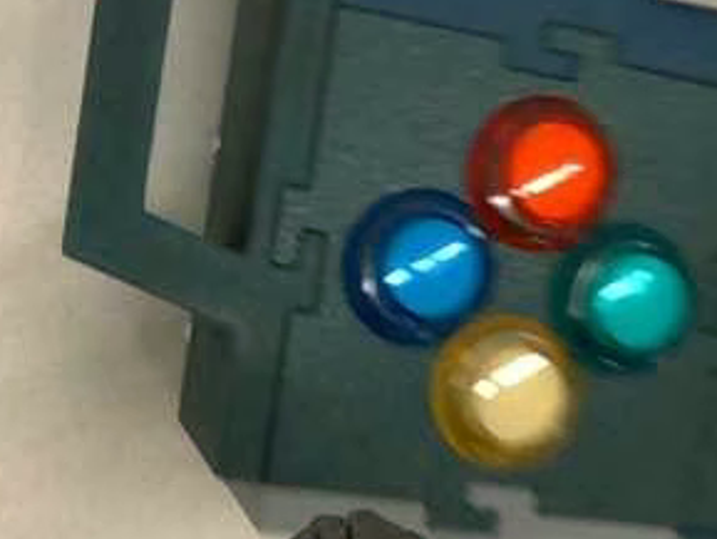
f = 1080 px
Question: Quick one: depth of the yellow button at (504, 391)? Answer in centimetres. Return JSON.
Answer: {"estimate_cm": 23.9}

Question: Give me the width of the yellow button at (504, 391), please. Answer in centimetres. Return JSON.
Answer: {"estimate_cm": 3.3}

